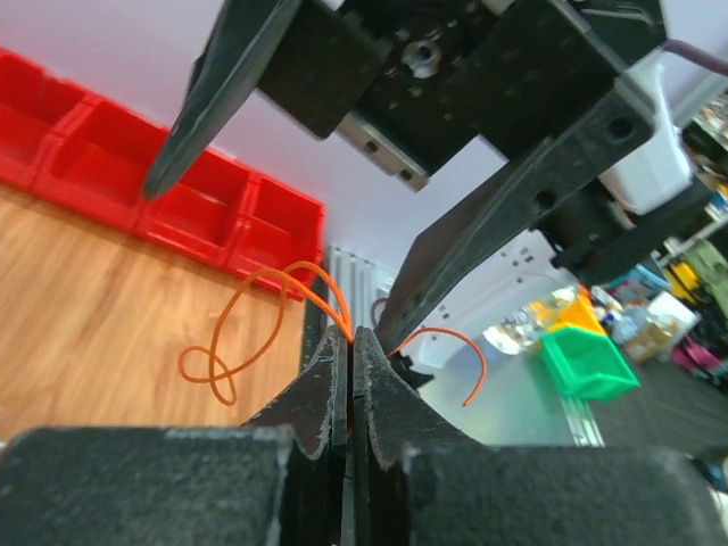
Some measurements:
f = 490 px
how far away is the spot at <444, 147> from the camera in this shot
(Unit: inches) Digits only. 8.2
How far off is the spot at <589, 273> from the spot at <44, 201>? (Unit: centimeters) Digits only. 63.3
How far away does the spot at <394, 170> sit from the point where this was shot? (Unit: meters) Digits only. 0.217
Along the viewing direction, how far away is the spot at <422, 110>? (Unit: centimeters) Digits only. 20.0
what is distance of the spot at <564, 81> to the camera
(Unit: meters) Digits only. 0.167
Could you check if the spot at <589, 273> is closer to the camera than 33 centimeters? No.
